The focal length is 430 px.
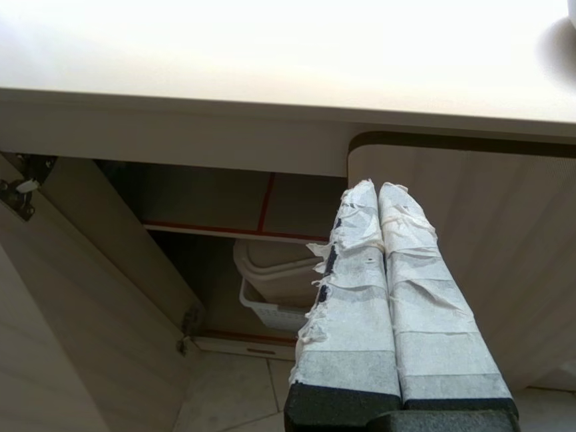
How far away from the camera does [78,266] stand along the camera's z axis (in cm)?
66.6

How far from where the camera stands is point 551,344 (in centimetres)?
69.6

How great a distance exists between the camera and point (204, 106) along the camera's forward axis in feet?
1.23

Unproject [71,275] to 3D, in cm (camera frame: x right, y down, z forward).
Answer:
(-30.6, 8.5, 65.4)

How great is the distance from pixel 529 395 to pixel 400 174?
3.014 ft

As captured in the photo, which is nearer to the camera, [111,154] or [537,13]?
[537,13]

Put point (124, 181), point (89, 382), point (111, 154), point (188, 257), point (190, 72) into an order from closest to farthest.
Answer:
point (190, 72) → point (111, 154) → point (89, 382) → point (124, 181) → point (188, 257)

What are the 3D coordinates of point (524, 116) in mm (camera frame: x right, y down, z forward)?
(187, -80, 324)

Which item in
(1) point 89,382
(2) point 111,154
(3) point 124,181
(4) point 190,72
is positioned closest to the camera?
(4) point 190,72

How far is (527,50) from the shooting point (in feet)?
1.22

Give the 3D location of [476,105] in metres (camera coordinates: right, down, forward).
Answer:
(0.152, -0.089, 0.335)

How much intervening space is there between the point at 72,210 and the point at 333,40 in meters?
0.44

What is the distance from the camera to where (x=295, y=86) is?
14.39 inches

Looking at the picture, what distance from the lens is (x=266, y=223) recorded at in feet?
2.64

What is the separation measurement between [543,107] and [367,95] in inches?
5.58

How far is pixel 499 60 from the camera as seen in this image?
0.37 meters

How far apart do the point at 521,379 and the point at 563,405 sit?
203mm

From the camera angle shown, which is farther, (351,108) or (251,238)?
(251,238)

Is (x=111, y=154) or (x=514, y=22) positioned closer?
(x=514, y=22)

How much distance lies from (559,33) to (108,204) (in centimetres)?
64.2

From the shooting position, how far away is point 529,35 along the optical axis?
38.3 centimetres

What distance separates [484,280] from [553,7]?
0.32 m

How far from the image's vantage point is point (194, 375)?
44.58 inches
